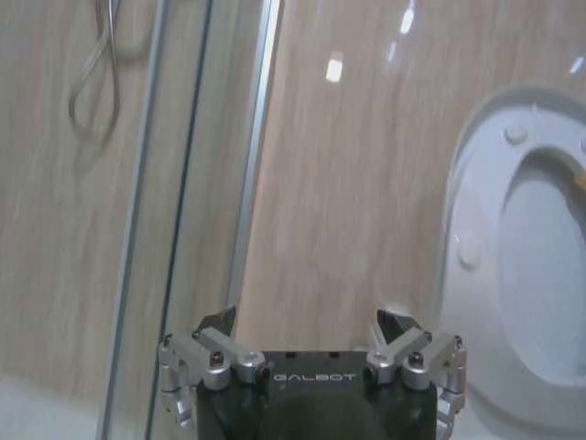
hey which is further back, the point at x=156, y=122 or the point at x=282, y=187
The point at x=282, y=187

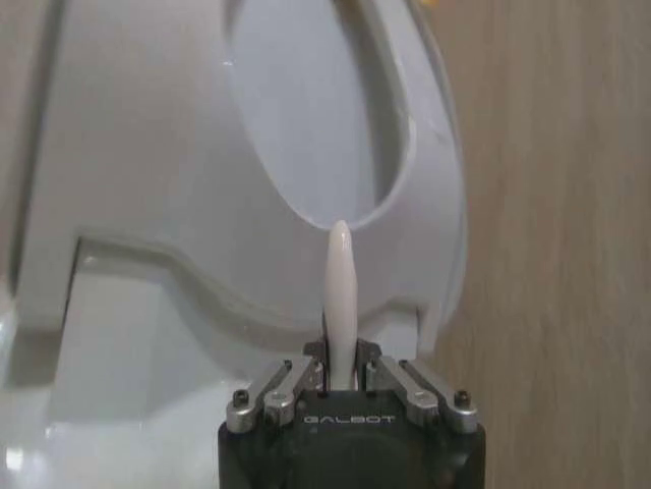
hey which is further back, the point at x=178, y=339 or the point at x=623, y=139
The point at x=623, y=139

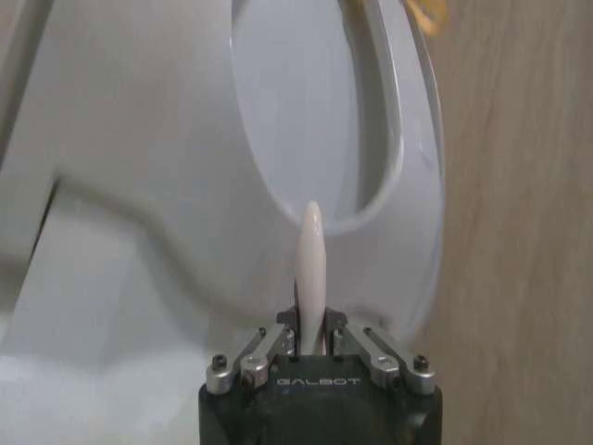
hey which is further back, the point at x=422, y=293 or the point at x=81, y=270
The point at x=422, y=293

